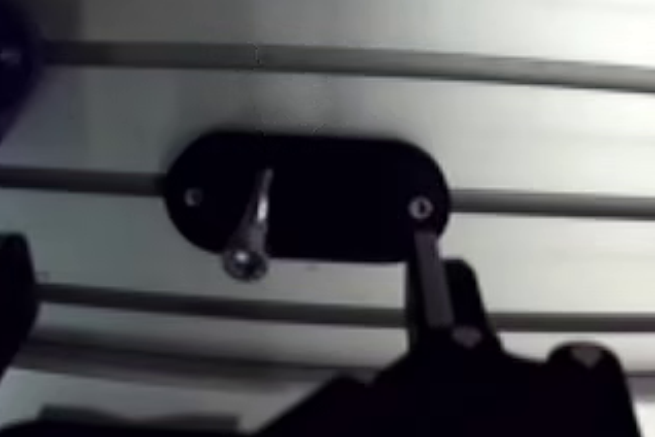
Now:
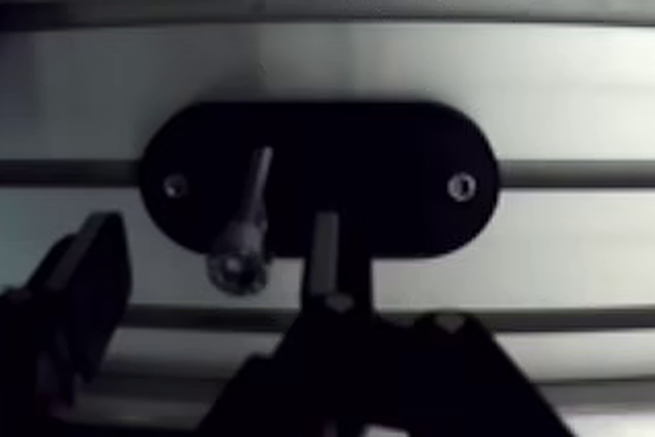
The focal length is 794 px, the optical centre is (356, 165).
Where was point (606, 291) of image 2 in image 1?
[535, 299]
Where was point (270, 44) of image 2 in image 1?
[272, 89]
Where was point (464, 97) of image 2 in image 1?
[426, 138]
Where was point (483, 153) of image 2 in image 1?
[438, 183]
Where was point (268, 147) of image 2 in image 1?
[269, 169]
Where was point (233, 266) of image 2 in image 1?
[242, 259]
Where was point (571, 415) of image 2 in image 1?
hidden
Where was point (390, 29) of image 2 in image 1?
[368, 82]
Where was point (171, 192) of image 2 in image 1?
[190, 202]
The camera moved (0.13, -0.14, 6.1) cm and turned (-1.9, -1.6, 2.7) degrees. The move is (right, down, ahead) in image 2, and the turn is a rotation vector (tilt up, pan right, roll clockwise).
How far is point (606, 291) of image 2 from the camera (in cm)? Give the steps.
Same point in image 1: (535, 299)
Lens distortion: too large to triangulate
Estimated depth ~ 24.2 cm
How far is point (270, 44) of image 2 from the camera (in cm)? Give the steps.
Same point in image 1: (272, 89)
Lens distortion: small
Corrected for the turn = (272, 89) rotated by (1.9, 1.6, -2.7) degrees = (290, 66)
Shift in y = 66 - 44 = 22 px
Pixels from centre = 66 - 165 = -99 px
Depth = (focal length * move down - pixels from centre * move ahead) / shift = (794 * (-0.14) - (-99) * 6.1) / 22 = (-111.16 - (-603.9)) / 22 = 492.74 / 22 = 22.4 cm
